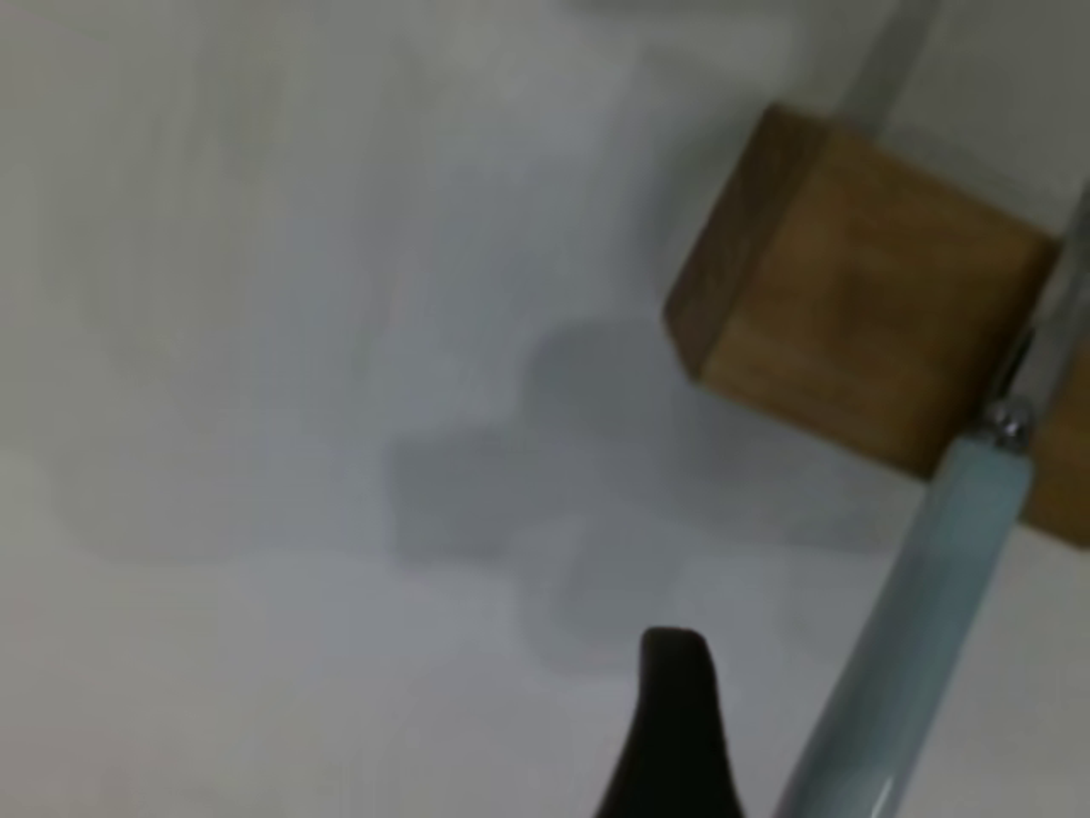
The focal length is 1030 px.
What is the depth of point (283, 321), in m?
0.150
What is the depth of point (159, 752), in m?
0.175
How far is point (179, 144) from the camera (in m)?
0.141
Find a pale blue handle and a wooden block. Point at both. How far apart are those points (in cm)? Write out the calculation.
Pale blue handle: pixel (854, 771), depth ~ 12.2 cm
Wooden block: pixel (854, 297), depth ~ 12.3 cm
Gap across the image ~ 5.5 cm
Depth gap = 12.3 - 12.2 = 0.1 cm
Total distance = sqrt(gap across the image**2 + depth gap**2) = sqrt(5.5**2 + 0.1**2) = 5.5 cm
